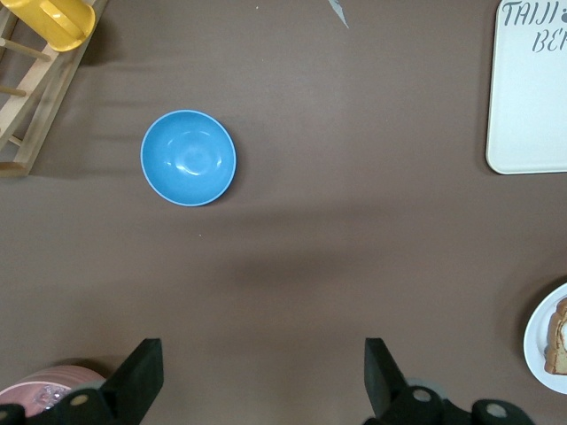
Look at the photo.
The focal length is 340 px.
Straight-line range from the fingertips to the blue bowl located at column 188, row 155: 0.41 m.
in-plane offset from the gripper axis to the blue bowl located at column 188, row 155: 0.14 m to the left, 0.12 m up.
